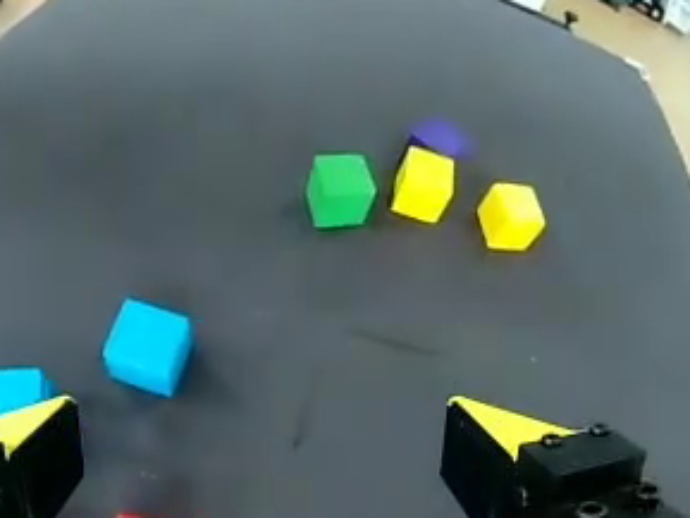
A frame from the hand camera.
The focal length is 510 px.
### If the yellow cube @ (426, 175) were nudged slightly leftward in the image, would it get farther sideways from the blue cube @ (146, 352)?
No

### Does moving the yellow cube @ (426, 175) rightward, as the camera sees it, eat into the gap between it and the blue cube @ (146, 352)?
No

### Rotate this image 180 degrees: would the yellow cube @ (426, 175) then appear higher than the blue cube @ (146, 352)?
No

